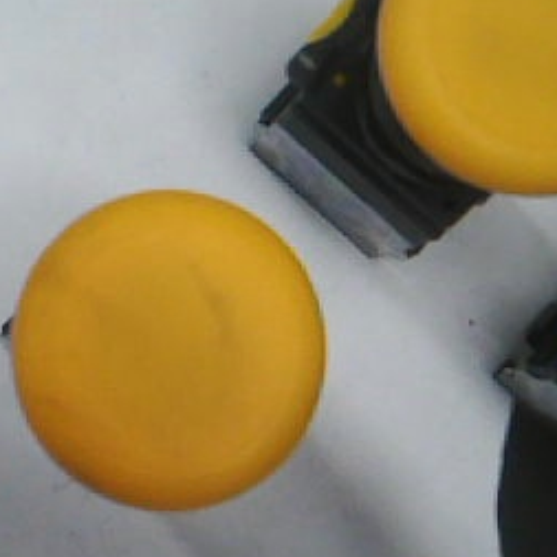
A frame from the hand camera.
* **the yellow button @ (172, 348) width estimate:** 3.8 centimetres.
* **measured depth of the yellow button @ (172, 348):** 12.8 centimetres.
